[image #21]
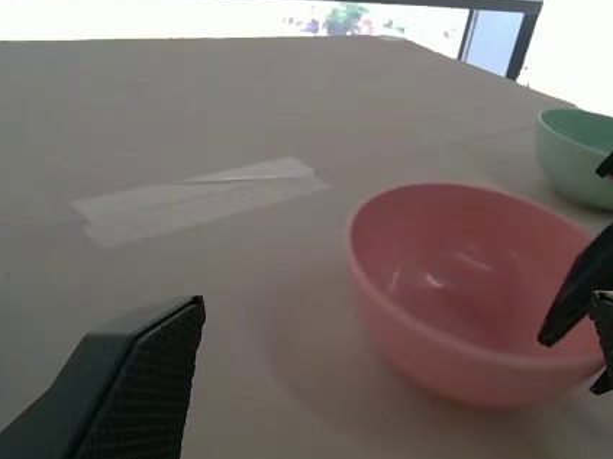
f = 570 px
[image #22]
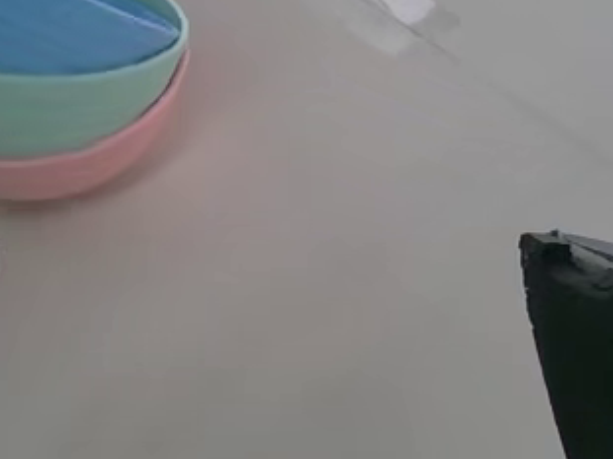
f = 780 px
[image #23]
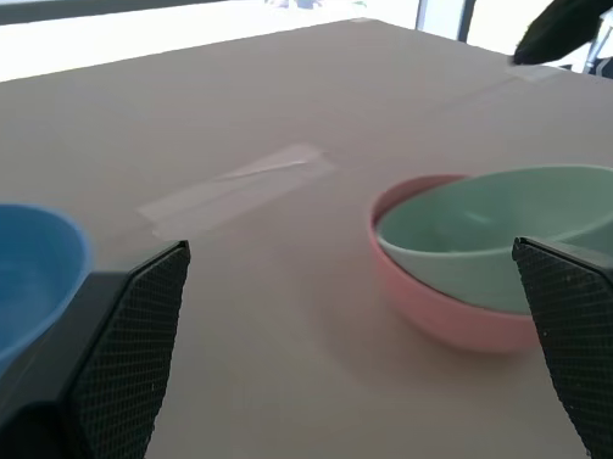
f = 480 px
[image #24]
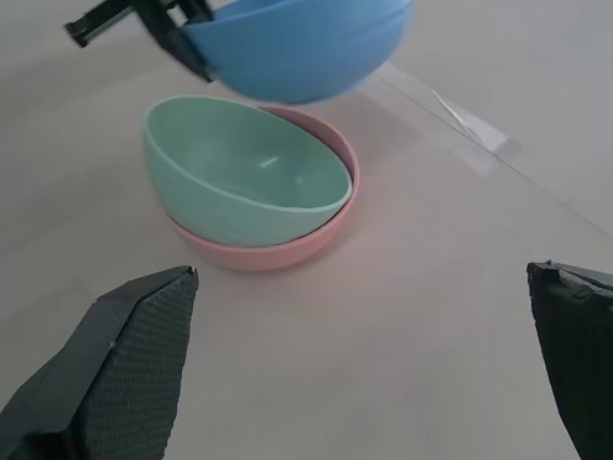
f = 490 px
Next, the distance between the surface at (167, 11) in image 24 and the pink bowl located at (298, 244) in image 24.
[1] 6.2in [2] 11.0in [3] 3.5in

[1] 6.2in

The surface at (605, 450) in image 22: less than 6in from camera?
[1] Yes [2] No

[1] Yes

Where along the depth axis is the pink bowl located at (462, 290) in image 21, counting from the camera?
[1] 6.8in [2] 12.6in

[2] 12.6in

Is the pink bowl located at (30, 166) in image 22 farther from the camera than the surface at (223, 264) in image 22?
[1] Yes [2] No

[2] No

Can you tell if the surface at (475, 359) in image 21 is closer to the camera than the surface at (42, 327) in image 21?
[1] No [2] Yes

[2] Yes

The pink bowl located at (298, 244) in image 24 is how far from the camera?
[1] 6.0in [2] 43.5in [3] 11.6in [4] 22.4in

[3] 11.6in

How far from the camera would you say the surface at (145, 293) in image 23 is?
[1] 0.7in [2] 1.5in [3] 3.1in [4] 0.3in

[3] 3.1in

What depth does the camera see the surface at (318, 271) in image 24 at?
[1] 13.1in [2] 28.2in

[1] 13.1in

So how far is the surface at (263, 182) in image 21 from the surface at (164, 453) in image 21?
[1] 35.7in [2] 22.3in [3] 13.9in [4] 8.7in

[3] 13.9in

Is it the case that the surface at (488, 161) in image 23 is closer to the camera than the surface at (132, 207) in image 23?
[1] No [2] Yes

[1] No

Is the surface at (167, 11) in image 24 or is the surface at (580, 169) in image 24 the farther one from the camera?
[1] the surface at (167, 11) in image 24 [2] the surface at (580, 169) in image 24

[2] the surface at (580, 169) in image 24

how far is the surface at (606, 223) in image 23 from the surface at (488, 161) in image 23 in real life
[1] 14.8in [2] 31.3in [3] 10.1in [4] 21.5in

[3] 10.1in

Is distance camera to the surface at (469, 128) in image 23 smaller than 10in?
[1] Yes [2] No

[2] No

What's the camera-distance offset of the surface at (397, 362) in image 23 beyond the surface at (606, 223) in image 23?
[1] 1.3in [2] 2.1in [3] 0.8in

[2] 2.1in

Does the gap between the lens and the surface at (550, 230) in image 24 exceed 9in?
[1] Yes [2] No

[1] Yes

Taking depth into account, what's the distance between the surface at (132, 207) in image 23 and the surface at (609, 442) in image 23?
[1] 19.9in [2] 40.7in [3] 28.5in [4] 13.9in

[4] 13.9in

